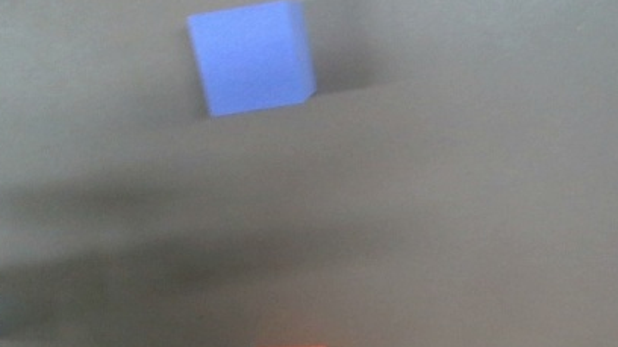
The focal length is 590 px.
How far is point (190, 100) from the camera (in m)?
0.42
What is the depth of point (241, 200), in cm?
44.8
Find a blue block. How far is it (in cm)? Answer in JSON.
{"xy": [252, 50], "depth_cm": 34.4}
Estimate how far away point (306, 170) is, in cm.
43.5
